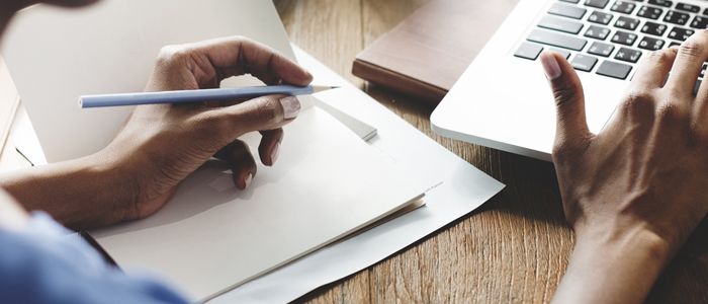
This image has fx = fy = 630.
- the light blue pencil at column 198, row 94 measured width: 0.6cm
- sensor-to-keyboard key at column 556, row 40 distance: 45.9cm
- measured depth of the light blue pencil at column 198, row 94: 35.5cm
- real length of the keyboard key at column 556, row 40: 4.2cm
